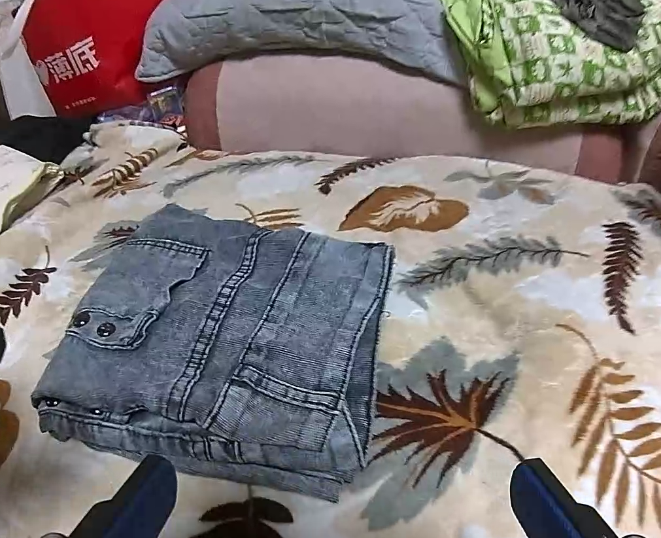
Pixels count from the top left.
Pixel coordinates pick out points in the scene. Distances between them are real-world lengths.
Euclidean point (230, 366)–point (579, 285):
33.0 centimeters
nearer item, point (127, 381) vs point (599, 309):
point (127, 381)
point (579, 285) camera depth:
34.4 centimeters
